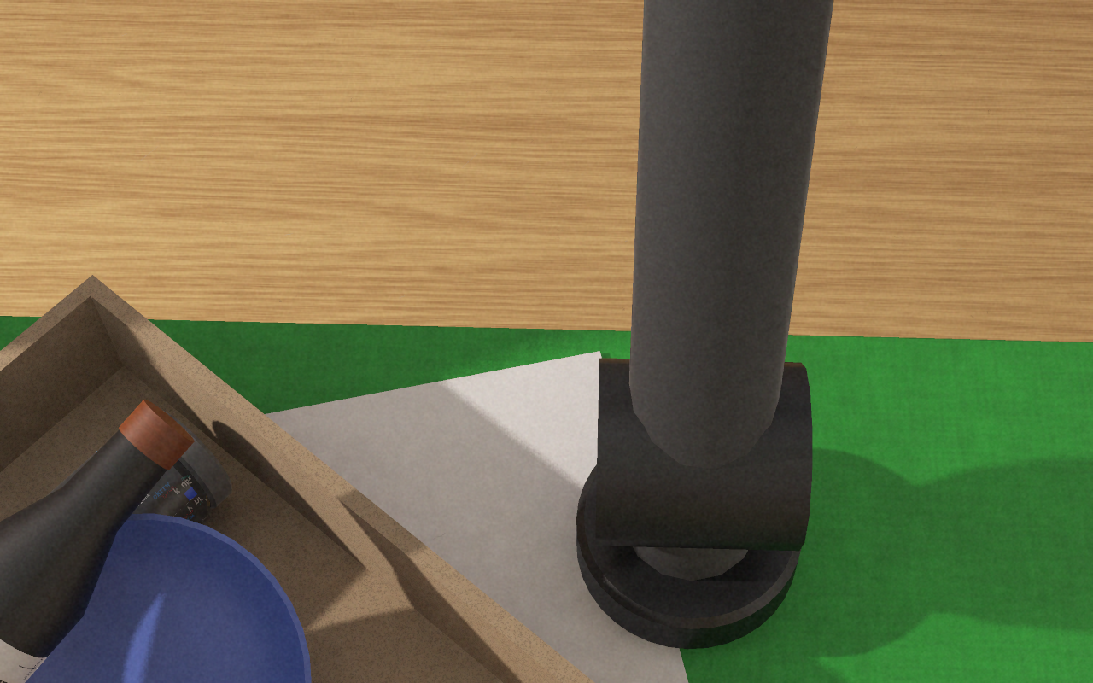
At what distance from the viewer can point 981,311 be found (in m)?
1.652

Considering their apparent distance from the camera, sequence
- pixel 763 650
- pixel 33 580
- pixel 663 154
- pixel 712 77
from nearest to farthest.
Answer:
pixel 712 77 < pixel 663 154 < pixel 33 580 < pixel 763 650

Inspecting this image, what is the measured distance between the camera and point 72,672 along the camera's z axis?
0.785 metres

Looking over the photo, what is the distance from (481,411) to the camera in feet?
2.927

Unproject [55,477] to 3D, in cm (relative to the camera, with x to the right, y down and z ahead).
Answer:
(-26.8, 7.4, 87.2)

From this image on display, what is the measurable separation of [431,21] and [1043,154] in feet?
2.342

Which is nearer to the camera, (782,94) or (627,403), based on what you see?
(782,94)

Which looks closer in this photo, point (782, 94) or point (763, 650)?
point (782, 94)

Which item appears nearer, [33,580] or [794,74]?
[794,74]

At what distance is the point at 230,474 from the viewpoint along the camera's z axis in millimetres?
871

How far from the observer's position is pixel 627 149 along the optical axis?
5.817 ft

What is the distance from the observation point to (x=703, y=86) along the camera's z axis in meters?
0.570

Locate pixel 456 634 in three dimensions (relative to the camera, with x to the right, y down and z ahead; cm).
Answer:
(-4.5, 14.8, 80.4)

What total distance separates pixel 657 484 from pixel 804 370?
0.089 m

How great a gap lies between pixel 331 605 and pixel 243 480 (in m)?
0.091

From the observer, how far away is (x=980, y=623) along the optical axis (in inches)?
32.41

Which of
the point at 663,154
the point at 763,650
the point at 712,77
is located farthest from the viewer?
the point at 763,650

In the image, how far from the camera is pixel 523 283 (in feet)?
5.514

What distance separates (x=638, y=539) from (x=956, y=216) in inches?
42.61

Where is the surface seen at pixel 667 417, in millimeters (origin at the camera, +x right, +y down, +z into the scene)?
(53, 33, 698)

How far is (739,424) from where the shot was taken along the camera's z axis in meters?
0.696

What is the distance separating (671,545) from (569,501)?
12.4cm

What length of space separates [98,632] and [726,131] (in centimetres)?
41.3
